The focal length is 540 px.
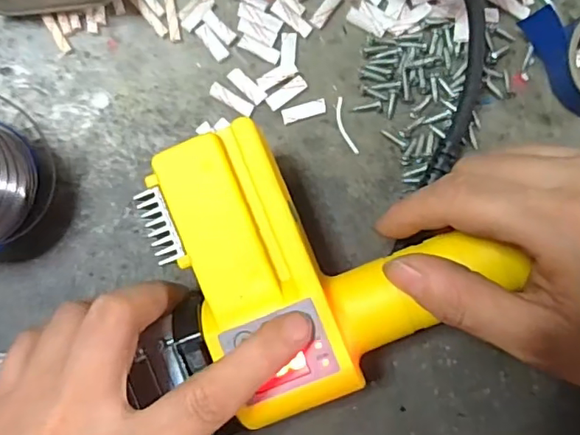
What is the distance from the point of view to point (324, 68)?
0.269m

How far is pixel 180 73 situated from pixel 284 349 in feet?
0.483

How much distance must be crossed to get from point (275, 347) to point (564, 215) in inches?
4.00

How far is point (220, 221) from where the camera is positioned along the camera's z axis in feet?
0.682

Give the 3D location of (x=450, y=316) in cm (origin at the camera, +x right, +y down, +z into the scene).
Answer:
(5.5, 3.4, 18.8)

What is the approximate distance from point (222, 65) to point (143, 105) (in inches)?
1.67

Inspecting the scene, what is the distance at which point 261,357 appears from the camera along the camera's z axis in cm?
18.5

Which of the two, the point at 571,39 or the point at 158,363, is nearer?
the point at 158,363

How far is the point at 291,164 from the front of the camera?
0.263 meters

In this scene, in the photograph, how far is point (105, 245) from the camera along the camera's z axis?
10.05 inches

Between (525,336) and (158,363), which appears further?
(158,363)

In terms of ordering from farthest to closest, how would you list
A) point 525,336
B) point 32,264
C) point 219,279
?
point 32,264
point 219,279
point 525,336

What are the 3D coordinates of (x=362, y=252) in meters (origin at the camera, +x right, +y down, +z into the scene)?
(0.034, 0.017, 0.261)

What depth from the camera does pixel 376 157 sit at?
26.6cm

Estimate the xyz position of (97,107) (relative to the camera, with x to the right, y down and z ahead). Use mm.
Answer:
(-92, -53, 260)

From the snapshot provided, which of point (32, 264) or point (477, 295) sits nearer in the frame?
point (477, 295)

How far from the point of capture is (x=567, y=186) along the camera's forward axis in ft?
0.575

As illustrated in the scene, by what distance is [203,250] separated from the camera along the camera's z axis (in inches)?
8.15

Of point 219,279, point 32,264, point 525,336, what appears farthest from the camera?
point 32,264

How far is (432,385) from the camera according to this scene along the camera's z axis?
257mm

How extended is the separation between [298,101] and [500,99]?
0.324 ft

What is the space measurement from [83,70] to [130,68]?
0.88 inches

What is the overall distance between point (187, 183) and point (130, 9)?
0.110 meters
